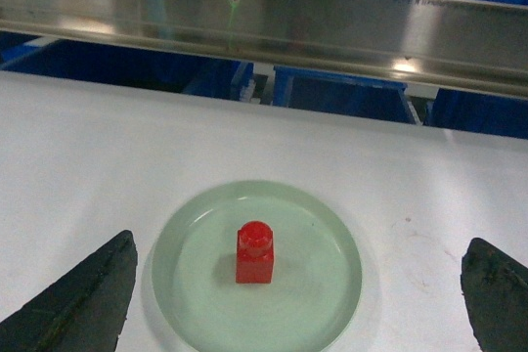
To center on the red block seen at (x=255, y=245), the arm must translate left.
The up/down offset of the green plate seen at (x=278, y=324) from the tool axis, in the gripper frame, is 20.7 cm down.
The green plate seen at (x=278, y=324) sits 24.4 cm from the gripper's fingertips.
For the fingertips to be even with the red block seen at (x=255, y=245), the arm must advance 15.6 cm.
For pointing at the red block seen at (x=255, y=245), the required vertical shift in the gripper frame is down.
